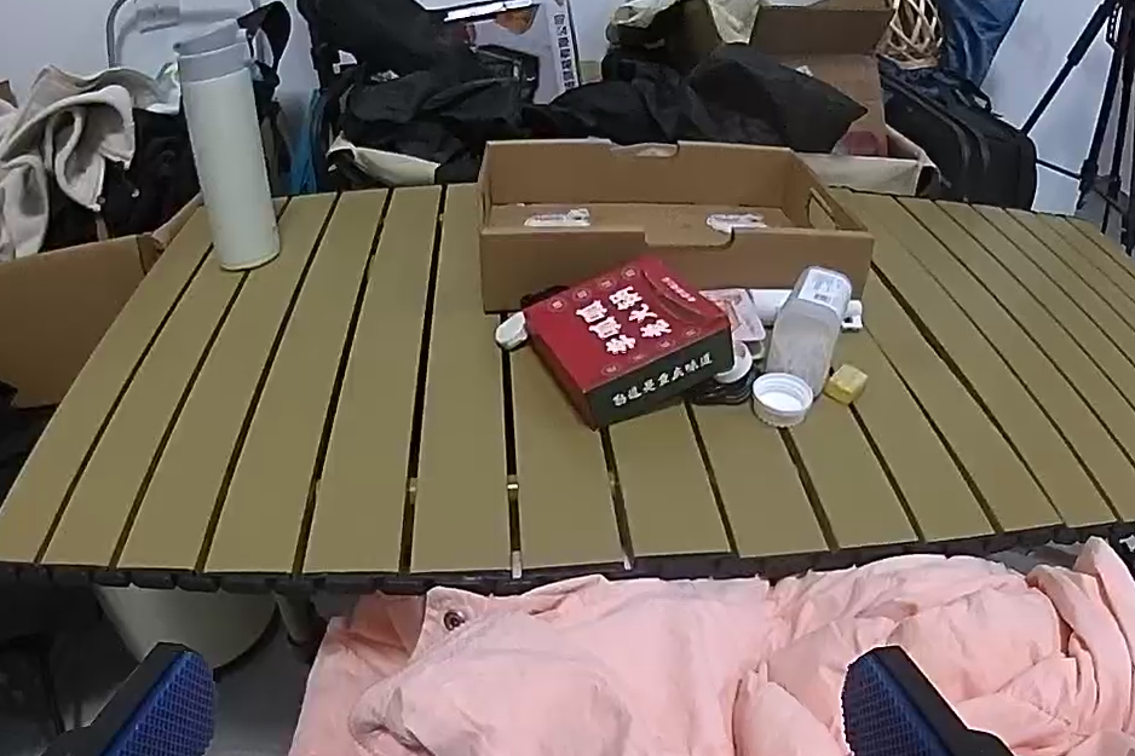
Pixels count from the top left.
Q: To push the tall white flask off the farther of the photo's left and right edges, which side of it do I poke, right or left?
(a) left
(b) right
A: (a) left
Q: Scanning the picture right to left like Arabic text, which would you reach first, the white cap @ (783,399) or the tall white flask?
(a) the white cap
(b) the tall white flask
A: (a) the white cap
